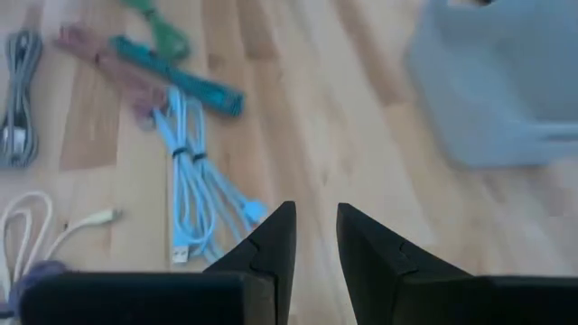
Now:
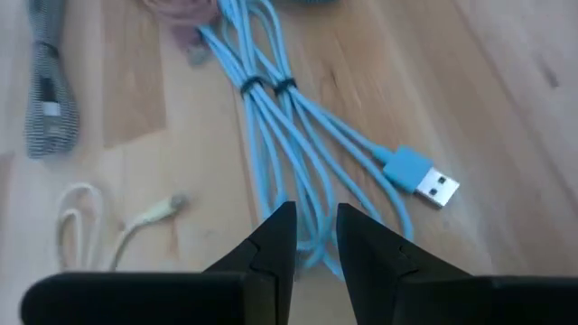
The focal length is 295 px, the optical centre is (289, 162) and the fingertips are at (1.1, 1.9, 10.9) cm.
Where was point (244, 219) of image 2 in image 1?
[159, 230]
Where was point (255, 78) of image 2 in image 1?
[183, 148]
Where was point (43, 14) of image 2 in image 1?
[25, 63]
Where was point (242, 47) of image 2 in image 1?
[179, 128]
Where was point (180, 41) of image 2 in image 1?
[136, 114]
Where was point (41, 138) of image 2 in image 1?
[7, 156]
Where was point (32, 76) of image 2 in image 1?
[7, 109]
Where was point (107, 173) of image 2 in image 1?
[58, 188]
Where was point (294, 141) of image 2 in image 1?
[200, 188]
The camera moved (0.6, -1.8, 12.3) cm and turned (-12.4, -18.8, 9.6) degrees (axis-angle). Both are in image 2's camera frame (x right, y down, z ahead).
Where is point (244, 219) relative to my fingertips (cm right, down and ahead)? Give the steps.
Same point in image 1: (159, 230)
Lens distortion: small
Corrected for the turn = (159, 230) rotated by (12.4, 18.8, -9.6) degrees = (272, 173)
Parallax in y = 173 − 219 = -46 px
Pixels from centre = 173 − 162 = 11 px
Depth = (focal length × move down − pixels from centre × move ahead) / parallax = (295 × (-1.8) − 11 × 12.3) / (-46) = (-531 − 135.3) / (-46) = -666.3 / (-46) = 14.5 cm
Right of the camera = (x − centre x) × depth / focal length = (244 − 289) × 14.5 / 295 = -2.2 cm
Down from the camera = (y − centre y) × depth / focal length = (219 − 162) × 14.5 / 295 = 2.8 cm
Offset = (right, down, depth) − fingertips = (-2.2, 2.8, 14.5) − (1.1, 1.9, 10.9) = (-3.3, 0.9, 3.6) cm
Between the fingers? no
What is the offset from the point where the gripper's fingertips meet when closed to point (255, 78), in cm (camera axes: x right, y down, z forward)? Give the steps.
Same point in image 1: (183, 148)
Lens distortion: small
Corrected for the turn = (183, 148) rotated by (12.4, 18.8, -9.6) degrees = (276, 95)
Parallax in x = 276 − 255 = 21 px
Pixels from centre = 276 − 289 = -13 px
Depth = (focal length × move right − pixels from centre × move ahead) / parallax = (295 × 0.6 − (-13) × 12.3) / 21 = (177 − (-159.9)) / 21 = 336.9 / 21 = 16.0 cm
Right of the camera = (x − centre x) × depth / focal length = (255 − 289) × 16.0 / 295 = -1.8 cm
Down from the camera = (y − centre y) × depth / focal length = (78 − 162) × 16.0 / 295 = -4.6 cm
Offset = (right, down, depth) − fingertips = (-1.8, -4.6, 16.0) − (1.1, 1.9, 10.9) = (-2.9, -6.5, 5.1) cm
Between the fingers? no
